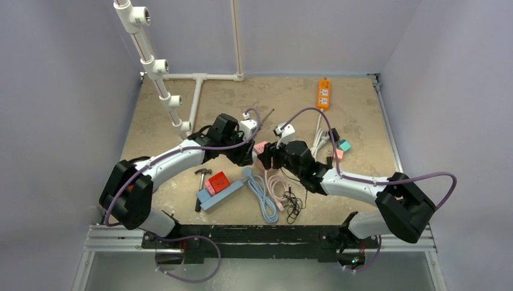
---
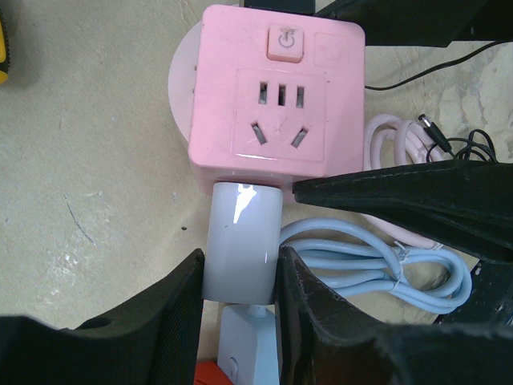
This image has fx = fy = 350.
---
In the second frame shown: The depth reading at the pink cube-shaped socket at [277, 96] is 11.5 centimetres.
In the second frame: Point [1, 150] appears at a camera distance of 19.3 centimetres.
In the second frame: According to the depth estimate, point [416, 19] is 12.0 centimetres from the camera.
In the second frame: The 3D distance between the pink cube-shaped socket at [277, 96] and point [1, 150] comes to 16.9 centimetres.
